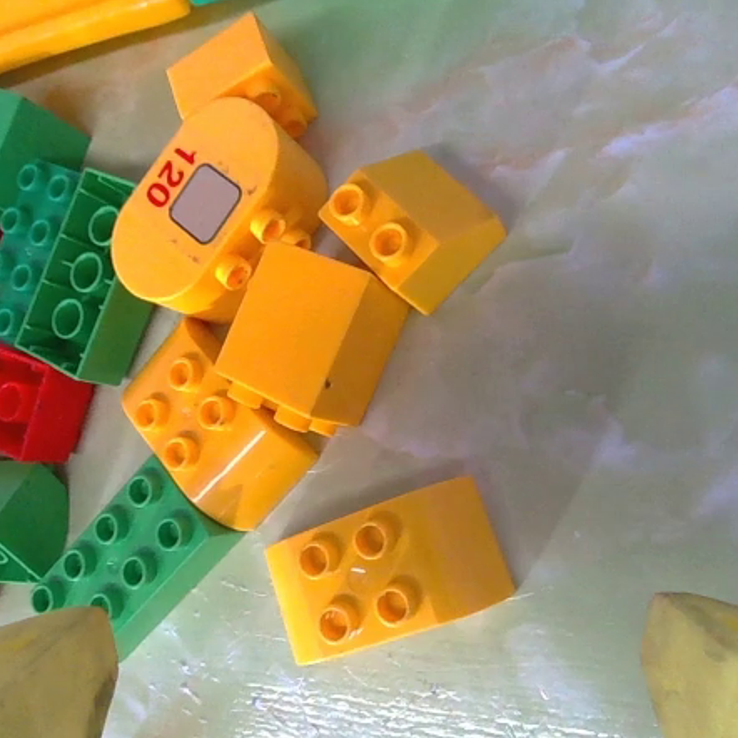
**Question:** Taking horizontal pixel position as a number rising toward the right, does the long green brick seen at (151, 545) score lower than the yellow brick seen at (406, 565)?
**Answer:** Yes

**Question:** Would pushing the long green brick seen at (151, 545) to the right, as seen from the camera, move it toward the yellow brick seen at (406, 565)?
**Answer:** Yes

